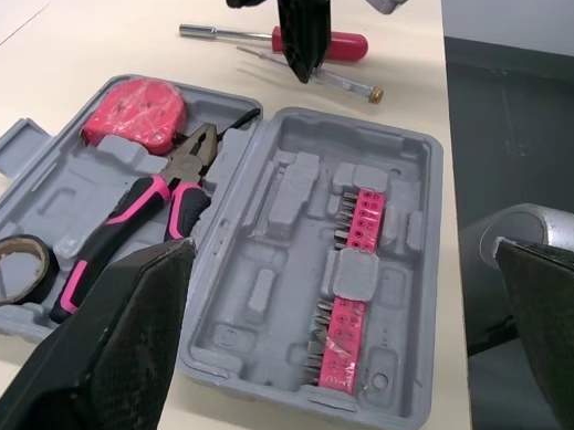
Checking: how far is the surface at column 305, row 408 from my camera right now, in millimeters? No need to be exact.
184 millimeters
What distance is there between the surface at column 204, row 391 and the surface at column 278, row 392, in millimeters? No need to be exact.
43 millimeters
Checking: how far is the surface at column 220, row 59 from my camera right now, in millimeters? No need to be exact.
387 millimeters
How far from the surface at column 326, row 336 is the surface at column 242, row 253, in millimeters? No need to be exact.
65 millimeters
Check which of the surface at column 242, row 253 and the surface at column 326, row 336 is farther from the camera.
the surface at column 242, row 253
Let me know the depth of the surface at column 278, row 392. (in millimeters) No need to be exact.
188 millimeters
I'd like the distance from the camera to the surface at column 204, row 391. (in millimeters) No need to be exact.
210 millimeters
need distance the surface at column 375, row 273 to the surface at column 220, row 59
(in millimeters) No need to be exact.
255 millimeters
